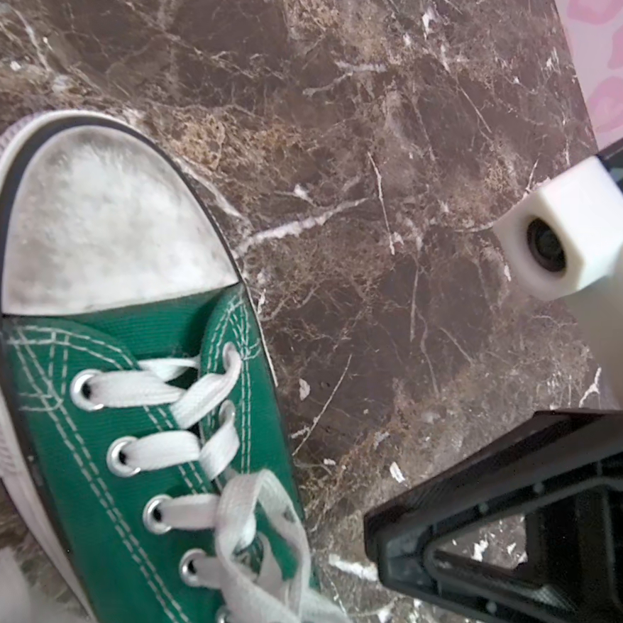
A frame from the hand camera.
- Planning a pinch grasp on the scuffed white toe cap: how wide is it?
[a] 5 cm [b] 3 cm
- a
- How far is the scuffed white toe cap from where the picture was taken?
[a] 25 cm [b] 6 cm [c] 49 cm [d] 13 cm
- d
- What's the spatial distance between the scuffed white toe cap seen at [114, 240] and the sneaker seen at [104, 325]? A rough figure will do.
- 2 cm
